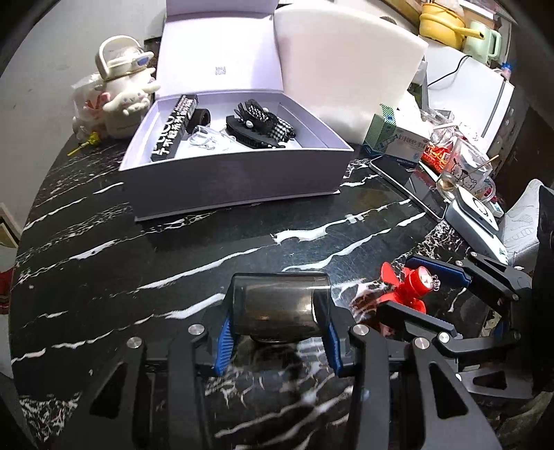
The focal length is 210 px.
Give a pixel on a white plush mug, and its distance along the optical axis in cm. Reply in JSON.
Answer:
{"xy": [126, 90], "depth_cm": 20.2}

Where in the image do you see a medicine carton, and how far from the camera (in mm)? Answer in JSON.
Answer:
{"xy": [398, 138], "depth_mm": 297}

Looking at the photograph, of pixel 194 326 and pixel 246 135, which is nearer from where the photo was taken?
pixel 194 326

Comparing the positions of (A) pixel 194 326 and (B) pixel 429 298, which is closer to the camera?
(A) pixel 194 326

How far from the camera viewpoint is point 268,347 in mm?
126

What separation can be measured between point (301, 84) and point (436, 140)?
0.458 m

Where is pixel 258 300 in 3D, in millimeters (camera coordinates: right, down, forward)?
(-7, 27, 85)

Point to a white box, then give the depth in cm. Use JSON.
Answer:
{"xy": [239, 177], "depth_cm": 18.0}

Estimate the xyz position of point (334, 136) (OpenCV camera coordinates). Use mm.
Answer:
(67, -112, 221)

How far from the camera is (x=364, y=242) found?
7.75 inches

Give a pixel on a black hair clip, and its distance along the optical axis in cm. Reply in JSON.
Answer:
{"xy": [258, 125], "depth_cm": 27.3}

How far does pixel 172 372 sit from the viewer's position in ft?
0.171

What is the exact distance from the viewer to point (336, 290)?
160 millimetres

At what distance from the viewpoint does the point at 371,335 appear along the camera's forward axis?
0.071m

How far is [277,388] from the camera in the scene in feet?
0.355

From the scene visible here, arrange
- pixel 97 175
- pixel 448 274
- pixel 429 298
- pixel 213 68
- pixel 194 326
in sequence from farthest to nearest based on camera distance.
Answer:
1. pixel 213 68
2. pixel 97 175
3. pixel 429 298
4. pixel 448 274
5. pixel 194 326

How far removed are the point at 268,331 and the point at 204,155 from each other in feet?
0.443

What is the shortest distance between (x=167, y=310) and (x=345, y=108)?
37.6cm

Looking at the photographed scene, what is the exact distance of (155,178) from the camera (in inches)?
5.90

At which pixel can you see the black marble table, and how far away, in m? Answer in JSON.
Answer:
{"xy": [173, 263], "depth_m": 0.154}

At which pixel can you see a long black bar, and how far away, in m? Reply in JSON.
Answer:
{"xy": [173, 133], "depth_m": 0.218}

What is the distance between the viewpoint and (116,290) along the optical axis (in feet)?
0.424

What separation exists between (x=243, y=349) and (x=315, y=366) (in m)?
0.049
